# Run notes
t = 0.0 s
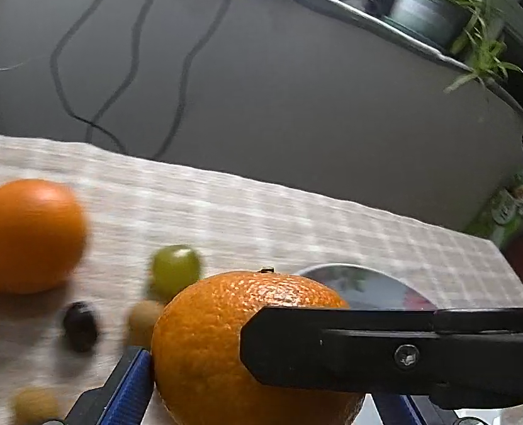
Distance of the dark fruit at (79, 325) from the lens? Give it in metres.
around 0.176 meters
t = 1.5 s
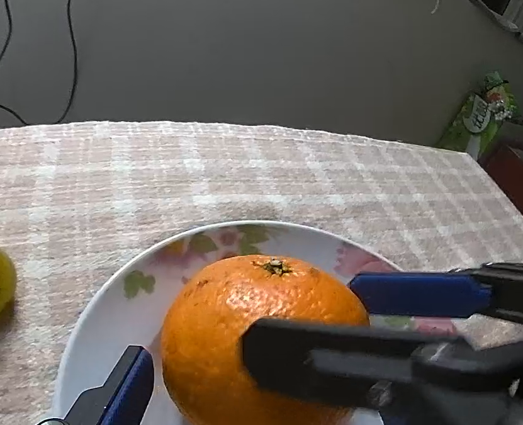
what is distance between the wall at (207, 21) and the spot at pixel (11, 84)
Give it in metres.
around 0.288 meters
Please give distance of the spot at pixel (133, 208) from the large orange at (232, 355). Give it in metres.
around 0.139 meters
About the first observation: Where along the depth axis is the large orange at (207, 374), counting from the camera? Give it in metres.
around 0.093 meters
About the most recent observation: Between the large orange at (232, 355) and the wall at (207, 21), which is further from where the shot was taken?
the wall
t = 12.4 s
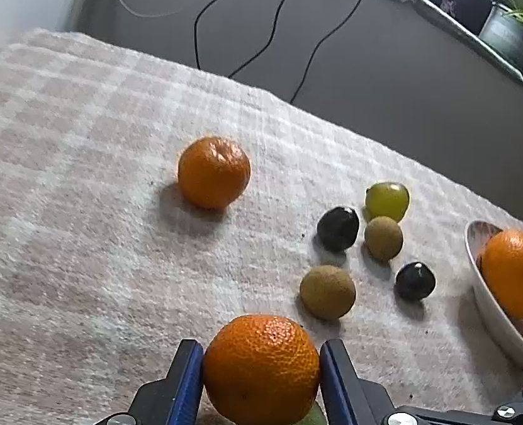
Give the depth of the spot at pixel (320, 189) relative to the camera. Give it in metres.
around 0.277 meters
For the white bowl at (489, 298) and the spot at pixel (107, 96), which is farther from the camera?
the spot at pixel (107, 96)
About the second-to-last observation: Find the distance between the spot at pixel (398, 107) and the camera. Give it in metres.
around 0.755 meters
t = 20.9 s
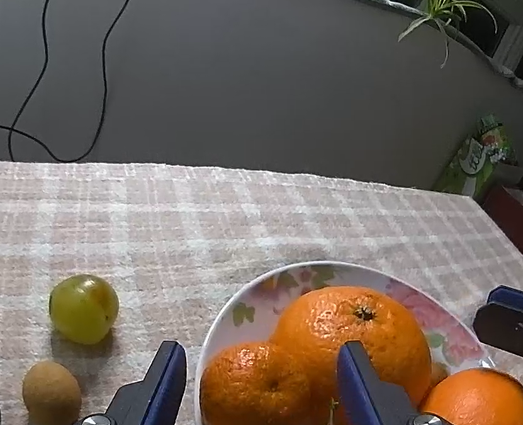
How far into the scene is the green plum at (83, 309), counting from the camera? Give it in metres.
around 0.154 meters
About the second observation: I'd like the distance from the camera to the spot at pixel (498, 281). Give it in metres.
around 0.124 meters
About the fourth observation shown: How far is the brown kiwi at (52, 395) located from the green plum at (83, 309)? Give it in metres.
around 0.043 meters
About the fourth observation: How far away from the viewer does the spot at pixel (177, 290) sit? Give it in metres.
around 0.211 meters
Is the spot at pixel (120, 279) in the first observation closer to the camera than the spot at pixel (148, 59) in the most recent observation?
yep
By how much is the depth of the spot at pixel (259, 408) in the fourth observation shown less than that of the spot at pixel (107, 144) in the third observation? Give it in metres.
0.103 meters
